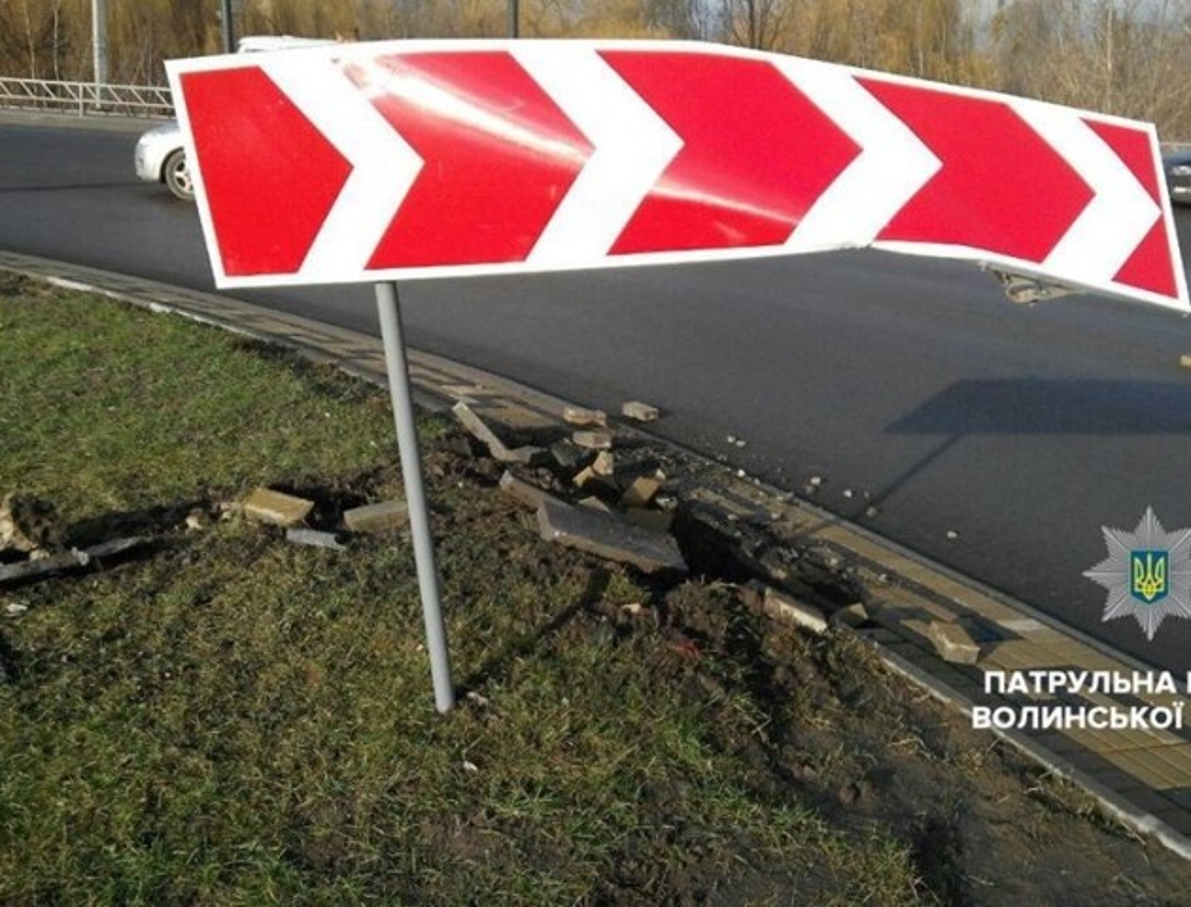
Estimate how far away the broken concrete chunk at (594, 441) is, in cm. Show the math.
Edge pixels: (571, 440), (612, 440)
Actual size ~ 20.1 cm
Apparent size = 612 - 571 = 41 px
Focal length ~ 1320 px
Depth = focal length * actual size / apparent size = 1320 * 20.1 / 41 = 647.1 cm
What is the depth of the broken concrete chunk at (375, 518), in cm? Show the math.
Edge pixels: (343, 523), (407, 510)
Actual size ~ 23.7 cm
Apparent size = sqrt((407 - 343)**2 + (523 - 510)**2) = 65 px
Depth = focal length * actual size / apparent size = 1320 * 23.7 / 65 = 481.3 cm
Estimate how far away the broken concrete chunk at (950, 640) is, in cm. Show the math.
Edge pixels: (933, 620), (971, 665)
Actual size ~ 19.8 cm
Apparent size = sqrt((971 - 933)**2 + (665 - 620)**2) = 59 px
Depth = focal length * actual size / apparent size = 1320 * 19.8 / 59 = 443.0 cm
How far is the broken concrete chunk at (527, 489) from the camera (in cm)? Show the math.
Edge pixels: (504, 470), (556, 501)
Actual size ~ 23.5 cm
Apparent size = sqrt((556 - 504)**2 + (501 - 470)**2) = 61 px
Depth = focal length * actual size / apparent size = 1320 * 23.5 / 61 = 508.5 cm
